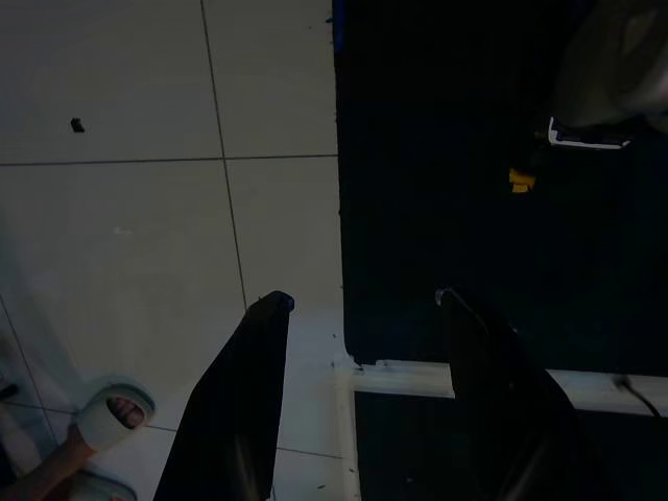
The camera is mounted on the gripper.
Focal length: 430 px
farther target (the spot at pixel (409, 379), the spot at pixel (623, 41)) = the spot at pixel (409, 379)
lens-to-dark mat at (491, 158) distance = 40.1 centimetres
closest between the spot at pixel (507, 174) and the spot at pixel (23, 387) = the spot at pixel (507, 174)
